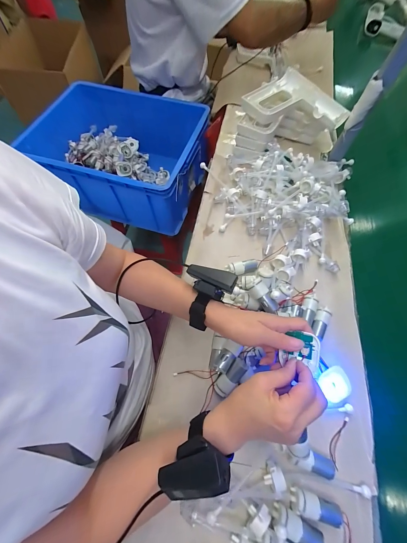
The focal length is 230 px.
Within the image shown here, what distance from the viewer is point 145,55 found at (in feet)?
2.462

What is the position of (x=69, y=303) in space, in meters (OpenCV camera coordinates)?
(-0.123, 0.030, 0.206)

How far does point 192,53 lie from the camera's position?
2.567 feet

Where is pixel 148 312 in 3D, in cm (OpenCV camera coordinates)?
(-11.9, 8.9, 48.9)

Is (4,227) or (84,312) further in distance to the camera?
(84,312)

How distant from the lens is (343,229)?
1.673 feet

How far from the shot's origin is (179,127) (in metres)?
0.863

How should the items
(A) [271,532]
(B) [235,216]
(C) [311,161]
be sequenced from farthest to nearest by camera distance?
(C) [311,161]
(B) [235,216]
(A) [271,532]

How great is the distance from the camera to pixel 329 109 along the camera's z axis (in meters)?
0.563

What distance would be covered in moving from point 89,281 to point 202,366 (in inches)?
9.00

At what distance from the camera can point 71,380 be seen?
0.664 ft

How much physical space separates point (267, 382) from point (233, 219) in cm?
35.6

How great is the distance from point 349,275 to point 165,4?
2.969 feet

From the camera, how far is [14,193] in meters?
0.169

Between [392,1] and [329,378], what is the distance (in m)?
2.029

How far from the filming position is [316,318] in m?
0.408

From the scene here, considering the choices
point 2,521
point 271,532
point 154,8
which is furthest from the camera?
point 154,8

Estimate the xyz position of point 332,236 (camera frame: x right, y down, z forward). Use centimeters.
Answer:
(29.6, -8.0, 51.7)

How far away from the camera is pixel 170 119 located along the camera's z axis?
837mm

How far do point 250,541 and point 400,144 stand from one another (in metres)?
1.962

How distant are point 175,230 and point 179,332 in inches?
18.78

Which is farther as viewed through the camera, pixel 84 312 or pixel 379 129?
pixel 379 129

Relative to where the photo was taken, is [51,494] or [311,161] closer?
[51,494]
